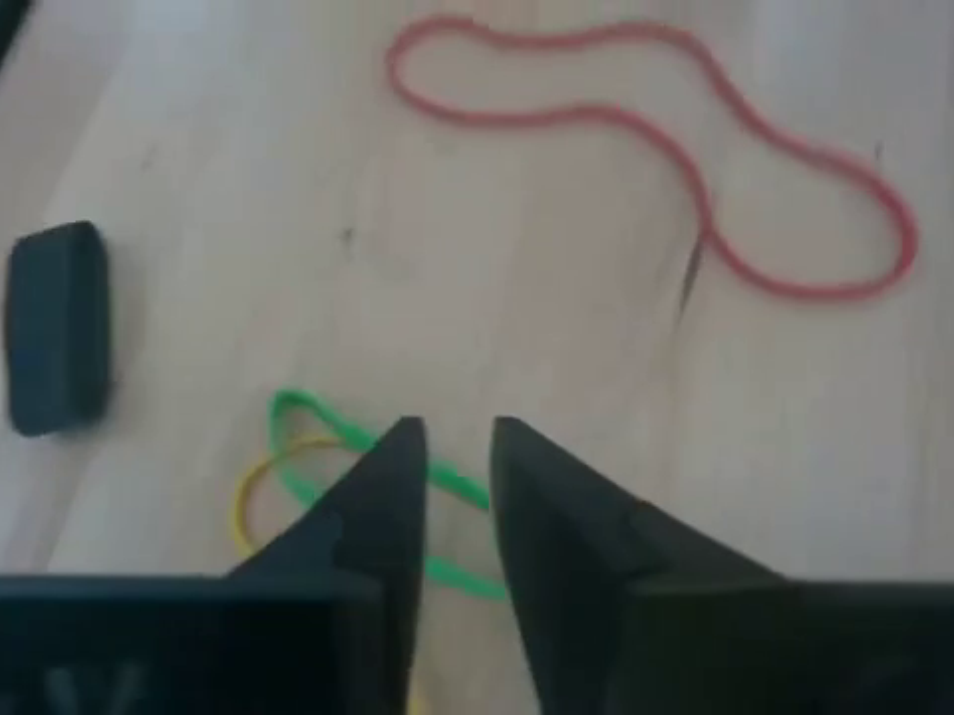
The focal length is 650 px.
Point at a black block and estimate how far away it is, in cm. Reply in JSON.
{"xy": [56, 326], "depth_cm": 16.2}
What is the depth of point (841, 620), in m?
0.04
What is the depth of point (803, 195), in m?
0.16
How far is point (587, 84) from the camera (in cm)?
17.7
